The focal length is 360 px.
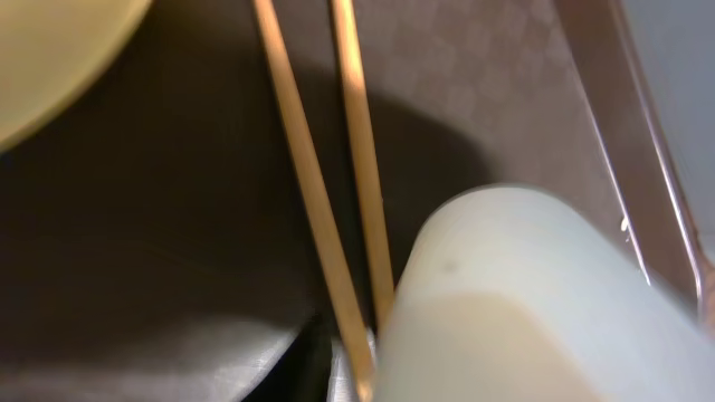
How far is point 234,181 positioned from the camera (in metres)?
0.108

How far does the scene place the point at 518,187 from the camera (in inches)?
5.51

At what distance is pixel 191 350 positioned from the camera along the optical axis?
10.8 centimetres

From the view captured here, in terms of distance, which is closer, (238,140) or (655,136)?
(238,140)

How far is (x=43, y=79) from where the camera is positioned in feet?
0.278

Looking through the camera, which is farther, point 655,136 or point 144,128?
point 655,136

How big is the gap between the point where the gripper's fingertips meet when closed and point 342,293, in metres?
0.021

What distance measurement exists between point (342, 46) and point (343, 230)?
5.8 cm

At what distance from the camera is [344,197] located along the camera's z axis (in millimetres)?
119

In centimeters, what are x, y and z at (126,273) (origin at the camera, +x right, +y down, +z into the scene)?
(-6.6, 2.0, 10.1)

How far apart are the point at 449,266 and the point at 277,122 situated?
6.8cm

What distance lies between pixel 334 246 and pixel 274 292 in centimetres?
2.4

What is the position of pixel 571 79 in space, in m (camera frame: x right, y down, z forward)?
(0.085, -0.049, 0.145)

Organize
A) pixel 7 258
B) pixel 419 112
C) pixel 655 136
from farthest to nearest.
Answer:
pixel 655 136 → pixel 419 112 → pixel 7 258

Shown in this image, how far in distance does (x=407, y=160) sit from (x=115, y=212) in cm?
8.9

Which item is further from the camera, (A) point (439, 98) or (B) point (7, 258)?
(A) point (439, 98)

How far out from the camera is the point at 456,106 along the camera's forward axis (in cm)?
13.0

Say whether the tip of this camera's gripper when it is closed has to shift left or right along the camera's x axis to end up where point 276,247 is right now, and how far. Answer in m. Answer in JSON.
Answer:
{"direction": "left", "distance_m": 0.025}

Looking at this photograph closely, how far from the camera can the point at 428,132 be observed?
0.127 meters

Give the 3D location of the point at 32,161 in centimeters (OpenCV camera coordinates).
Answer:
(-8.4, -1.0, 9.2)

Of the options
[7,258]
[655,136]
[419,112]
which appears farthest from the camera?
[655,136]

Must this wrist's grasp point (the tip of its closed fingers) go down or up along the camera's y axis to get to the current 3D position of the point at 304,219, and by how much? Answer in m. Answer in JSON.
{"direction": "up", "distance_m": 0.028}

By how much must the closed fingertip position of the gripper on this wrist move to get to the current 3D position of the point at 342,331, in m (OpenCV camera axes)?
(-0.005, 0.008, 0.021)

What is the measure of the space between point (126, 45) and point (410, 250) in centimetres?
10.5

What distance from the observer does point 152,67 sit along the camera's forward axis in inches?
3.91

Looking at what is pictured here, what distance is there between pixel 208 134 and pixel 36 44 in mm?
42

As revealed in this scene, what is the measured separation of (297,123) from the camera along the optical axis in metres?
0.107
